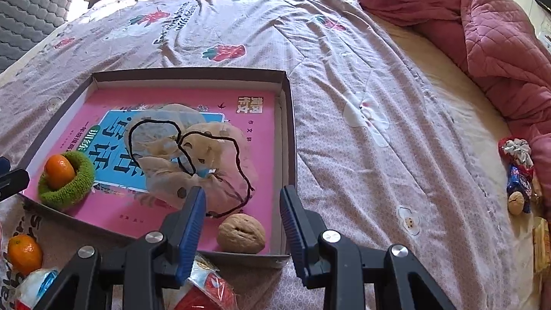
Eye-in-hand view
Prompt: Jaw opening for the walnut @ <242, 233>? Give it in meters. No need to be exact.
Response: Approximately 0.03 m.

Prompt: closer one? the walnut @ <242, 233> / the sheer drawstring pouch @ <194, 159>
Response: The walnut.

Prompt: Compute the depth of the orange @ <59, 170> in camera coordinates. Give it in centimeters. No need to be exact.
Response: Approximately 18 cm.

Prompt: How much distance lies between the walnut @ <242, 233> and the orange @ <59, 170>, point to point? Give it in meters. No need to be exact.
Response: Approximately 0.19 m.

